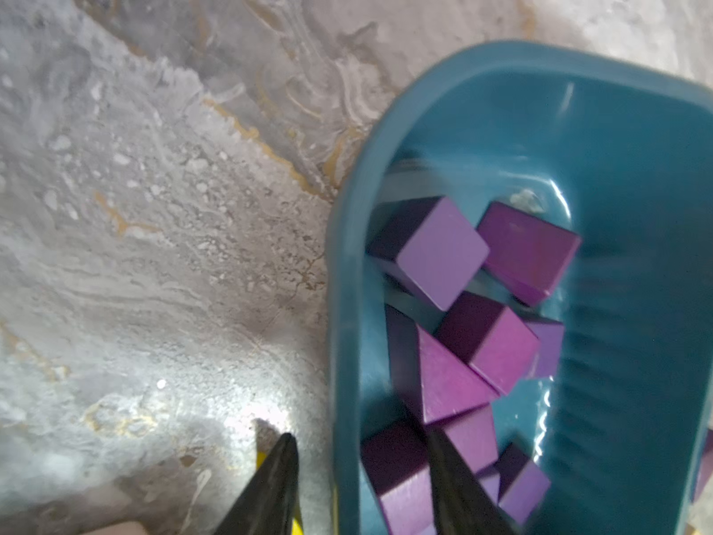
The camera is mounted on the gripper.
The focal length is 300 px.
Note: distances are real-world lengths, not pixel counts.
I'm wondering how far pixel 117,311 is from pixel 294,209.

7.1 cm

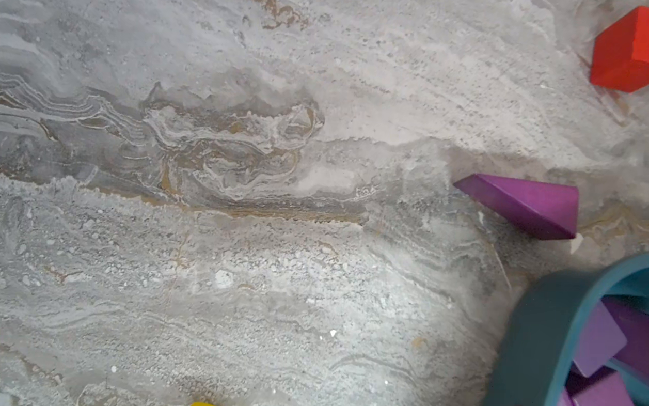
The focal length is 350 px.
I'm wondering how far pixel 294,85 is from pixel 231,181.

6.5 cm

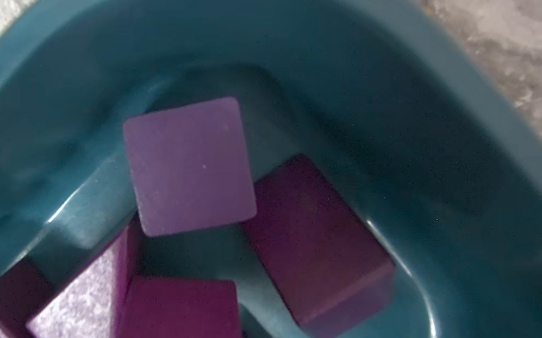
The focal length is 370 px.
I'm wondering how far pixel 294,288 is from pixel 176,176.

4.2 cm

